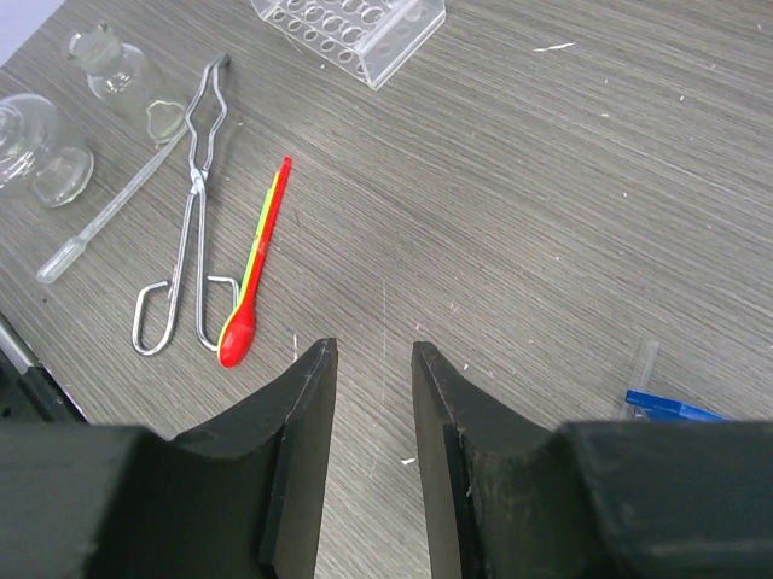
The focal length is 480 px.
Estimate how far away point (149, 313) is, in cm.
31.2
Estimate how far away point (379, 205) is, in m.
0.297
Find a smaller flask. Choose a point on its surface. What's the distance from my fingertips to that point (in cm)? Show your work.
Where the fingertips would meet: at (373, 351), depth: about 14.9 cm
Smaller flask: at (127, 81), depth: about 31.1 cm
Forward = object depth - fingertip depth = 31.1 - 14.9 = 16.2 cm
Right of the fingertips: about -16.5 cm
Down from the fingertips: about -15.9 cm
Total distance = sqrt(forward^2 + right^2 + down^2) = sqrt(16.2^2 + (-16.5)^2 + (-15.9)^2) = 28.1 cm
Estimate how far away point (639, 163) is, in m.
0.266
